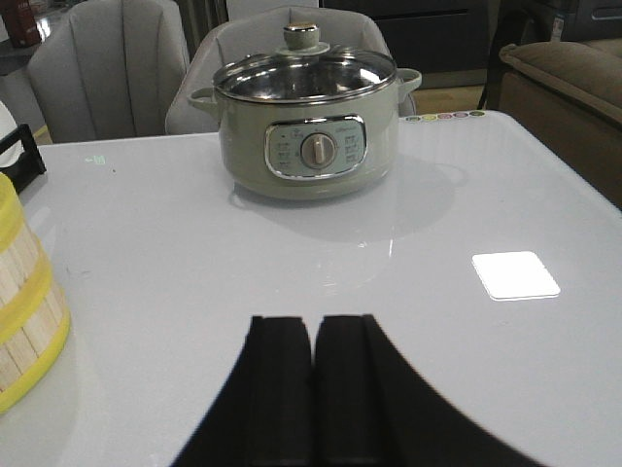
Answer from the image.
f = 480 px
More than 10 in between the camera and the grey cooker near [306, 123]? yes
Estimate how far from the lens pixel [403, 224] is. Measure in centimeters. Approximately 56.5 cm.
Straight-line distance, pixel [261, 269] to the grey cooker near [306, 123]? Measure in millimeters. 171 mm or so.
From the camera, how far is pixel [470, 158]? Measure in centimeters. I'd say 70.3 cm.
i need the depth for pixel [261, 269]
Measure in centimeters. The depth is 50.7 cm.
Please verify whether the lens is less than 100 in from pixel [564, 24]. yes
